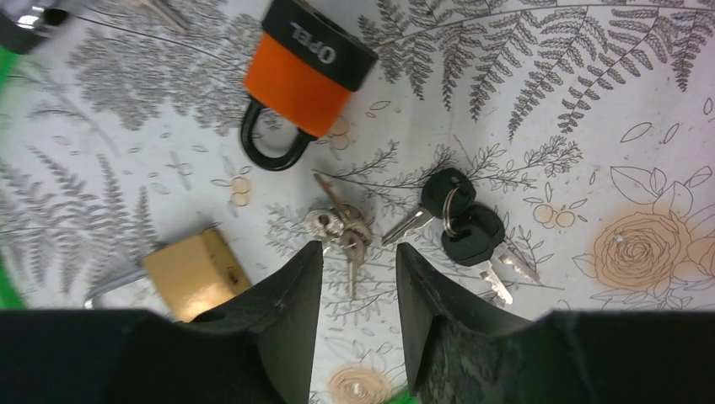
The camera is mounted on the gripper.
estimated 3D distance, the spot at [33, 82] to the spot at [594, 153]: 10.9 inches.
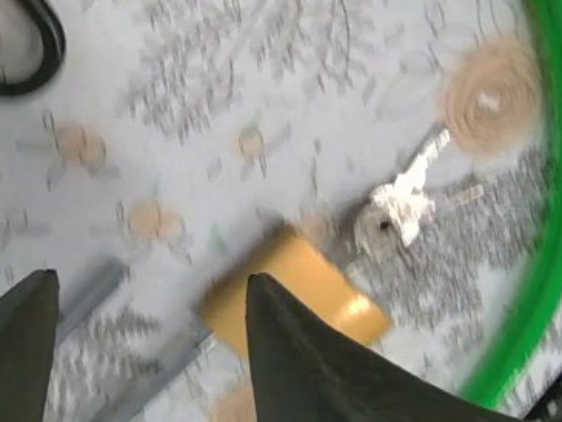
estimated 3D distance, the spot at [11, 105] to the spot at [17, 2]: 1.3 inches.
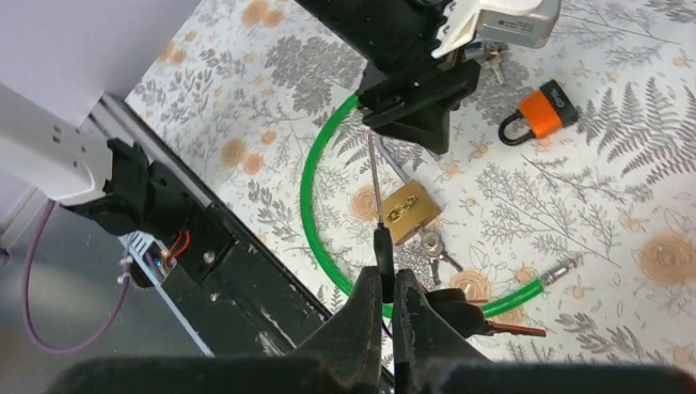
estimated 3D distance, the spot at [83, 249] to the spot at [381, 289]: 27.2 inches.
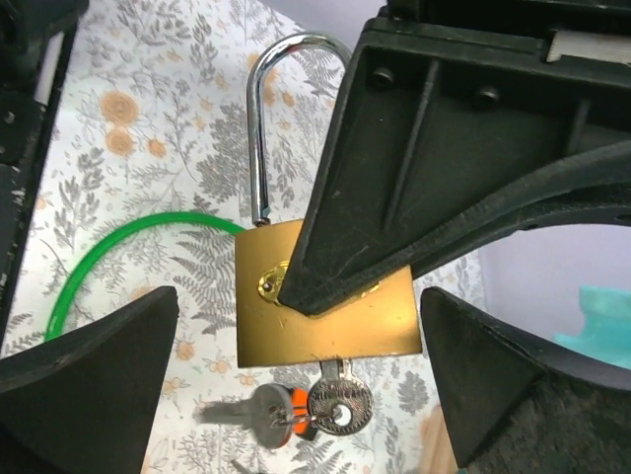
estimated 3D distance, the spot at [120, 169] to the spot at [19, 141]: 3.6 inches.
